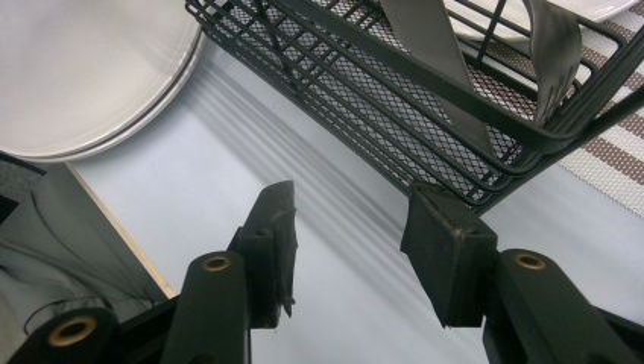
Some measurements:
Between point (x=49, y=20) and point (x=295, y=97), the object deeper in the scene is point (x=49, y=20).
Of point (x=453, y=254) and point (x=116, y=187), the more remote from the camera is point (x=116, y=187).
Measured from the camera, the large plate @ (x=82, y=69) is 0.252 m away.
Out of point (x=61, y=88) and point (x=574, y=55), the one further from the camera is point (x=61, y=88).
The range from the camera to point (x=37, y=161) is 0.219 m.
